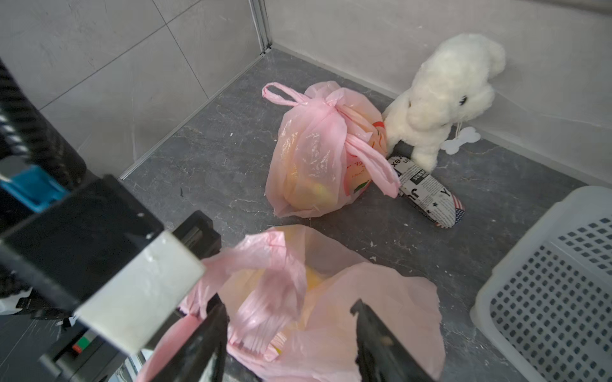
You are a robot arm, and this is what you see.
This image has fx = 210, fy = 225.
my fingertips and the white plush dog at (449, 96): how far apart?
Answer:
Close to 33.7 cm.
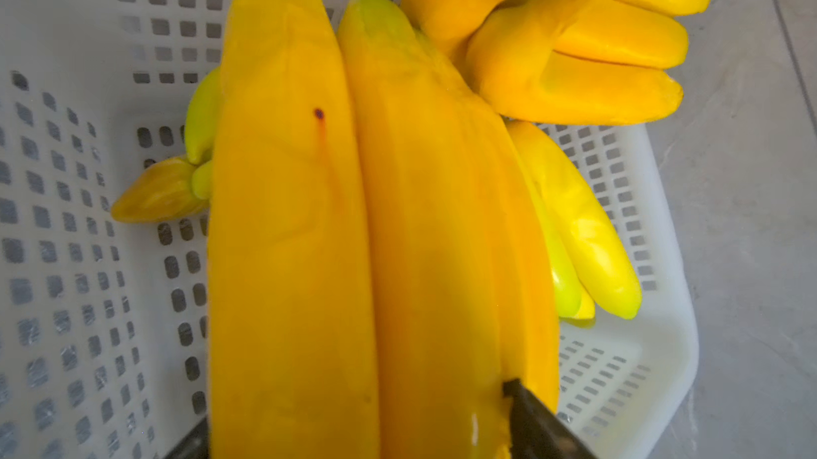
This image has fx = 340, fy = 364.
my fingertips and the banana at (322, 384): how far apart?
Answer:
Close to 3.6 cm.
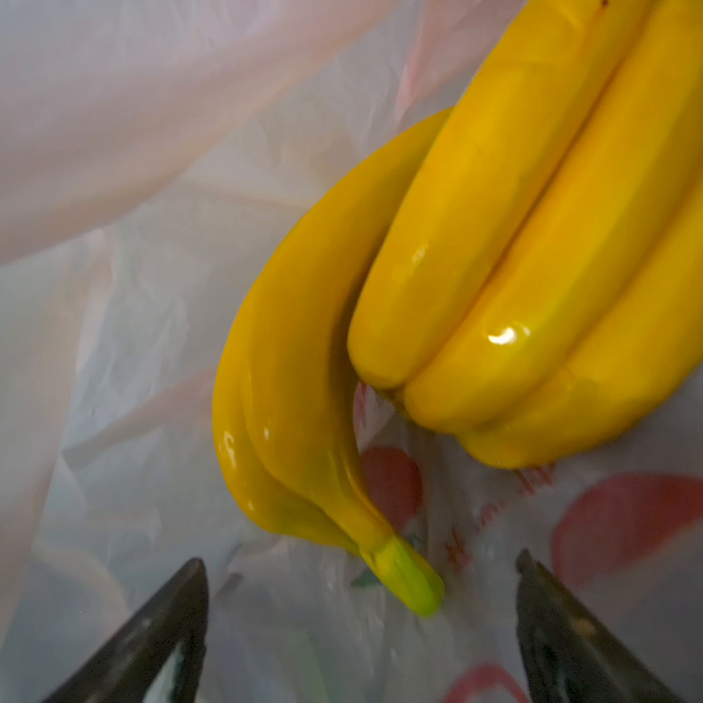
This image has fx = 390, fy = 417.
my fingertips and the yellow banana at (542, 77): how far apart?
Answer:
Close to 11.8 cm.
